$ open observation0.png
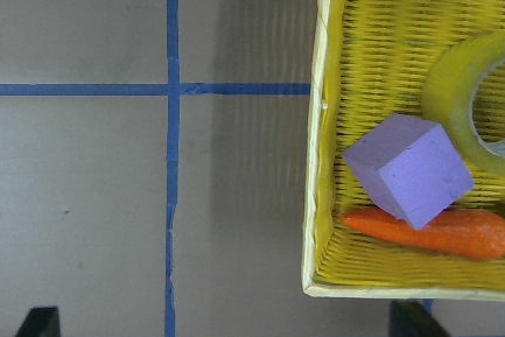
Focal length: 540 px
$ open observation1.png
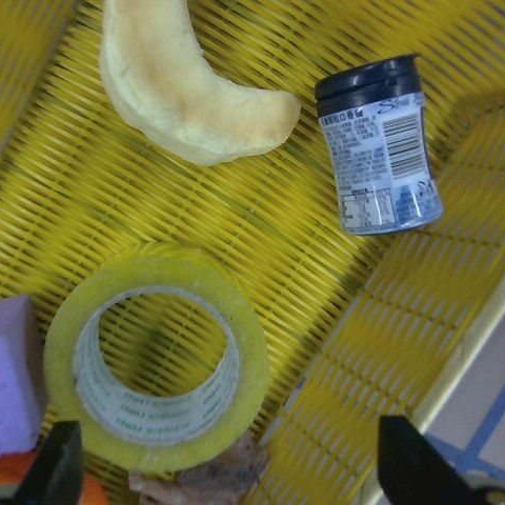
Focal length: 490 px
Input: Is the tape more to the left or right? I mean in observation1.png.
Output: left
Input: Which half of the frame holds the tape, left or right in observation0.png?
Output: right
